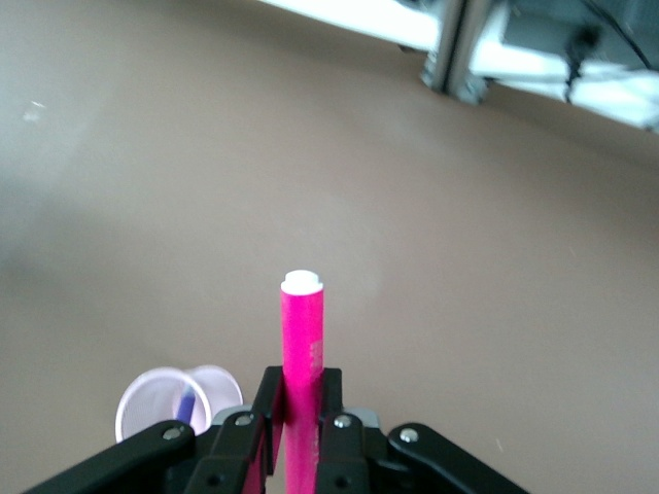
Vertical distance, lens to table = 45.1 centimeters
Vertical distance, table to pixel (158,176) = 0.0 centimeters
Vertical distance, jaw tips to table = 28.1 centimeters
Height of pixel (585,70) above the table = 2.5 centimeters
